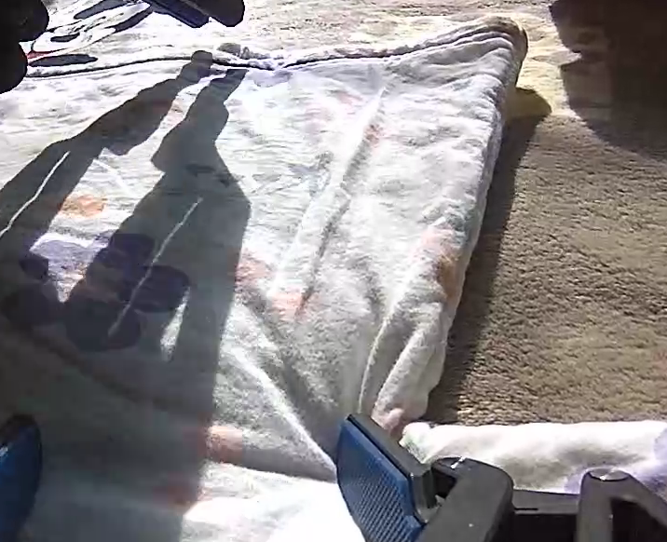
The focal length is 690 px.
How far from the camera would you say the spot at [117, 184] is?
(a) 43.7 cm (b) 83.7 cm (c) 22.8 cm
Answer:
c
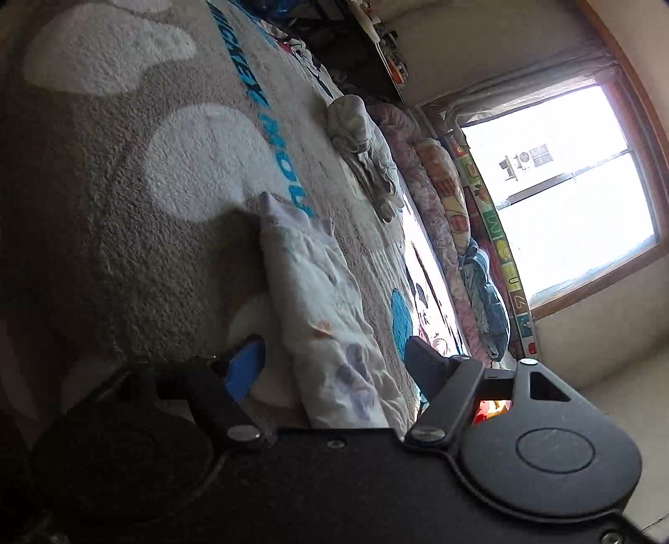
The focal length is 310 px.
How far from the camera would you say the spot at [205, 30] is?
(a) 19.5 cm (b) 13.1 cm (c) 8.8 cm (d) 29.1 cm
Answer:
a
